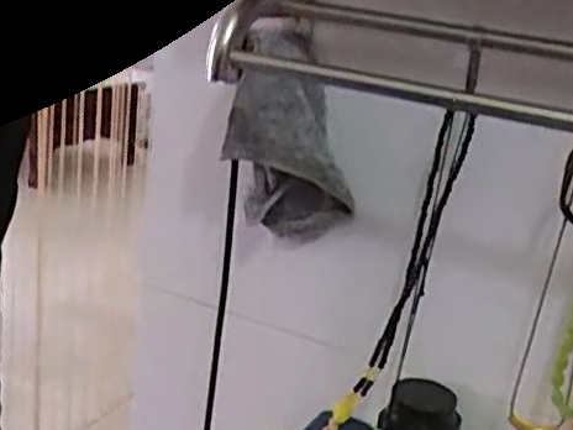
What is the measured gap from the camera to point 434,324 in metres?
0.79

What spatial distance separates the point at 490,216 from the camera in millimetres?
712

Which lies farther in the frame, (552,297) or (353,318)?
(353,318)

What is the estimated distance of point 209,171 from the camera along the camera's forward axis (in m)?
0.77

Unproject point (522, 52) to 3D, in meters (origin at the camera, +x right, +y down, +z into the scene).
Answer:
(0.186, -0.128, 0.634)

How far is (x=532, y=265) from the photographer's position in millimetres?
663

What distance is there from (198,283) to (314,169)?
0.18 metres

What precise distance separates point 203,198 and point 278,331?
0.557 ft

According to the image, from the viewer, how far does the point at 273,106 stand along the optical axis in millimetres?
713

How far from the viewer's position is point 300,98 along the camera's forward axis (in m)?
0.71

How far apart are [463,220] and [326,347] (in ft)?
0.61

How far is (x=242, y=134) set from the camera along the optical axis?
2.361ft

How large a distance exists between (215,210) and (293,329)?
160 mm

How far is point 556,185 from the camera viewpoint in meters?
0.62

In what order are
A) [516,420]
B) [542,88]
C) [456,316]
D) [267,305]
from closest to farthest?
[542,88] < [516,420] < [456,316] < [267,305]

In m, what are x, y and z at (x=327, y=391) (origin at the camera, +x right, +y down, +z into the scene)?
(0.041, 0.174, 0.803)

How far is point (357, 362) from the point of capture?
778 millimetres

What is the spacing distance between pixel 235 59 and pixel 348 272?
26.1 centimetres

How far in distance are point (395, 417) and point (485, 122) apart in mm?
273

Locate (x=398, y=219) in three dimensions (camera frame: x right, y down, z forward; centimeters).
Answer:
(10.3, 0.4, 74.6)

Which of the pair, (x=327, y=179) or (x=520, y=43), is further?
(x=327, y=179)

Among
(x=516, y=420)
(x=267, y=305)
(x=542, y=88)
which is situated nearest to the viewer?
(x=542, y=88)
